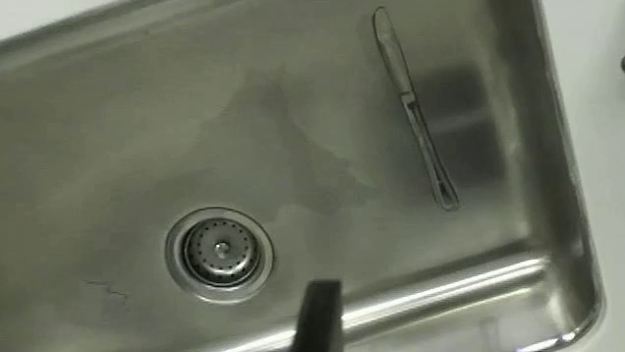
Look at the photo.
The true width of the drain near (x=216, y=241) is 4.4 in.
